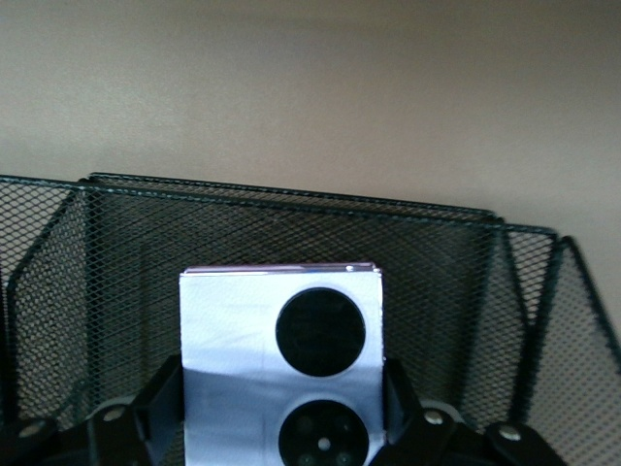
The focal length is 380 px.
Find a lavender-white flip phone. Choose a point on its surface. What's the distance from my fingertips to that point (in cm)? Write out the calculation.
Where the fingertips would meet: pixel (288, 371), depth ≈ 16.4 cm
Lavender-white flip phone: pixel (281, 340), depth ≈ 13.4 cm
Ahead = object depth - fingertip depth = 13.4 - 16.4 = -3.0 cm
Right of the fingertips ≈ 0.0 cm
Down from the fingertips ≈ -2.2 cm
Distance = √(ahead² + right² + down²) = √((-3.0)² + 0.0² + (-2.2)²) = 3.7 cm
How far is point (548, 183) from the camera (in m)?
0.22
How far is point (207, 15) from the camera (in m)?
0.20
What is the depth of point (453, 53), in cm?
20.5
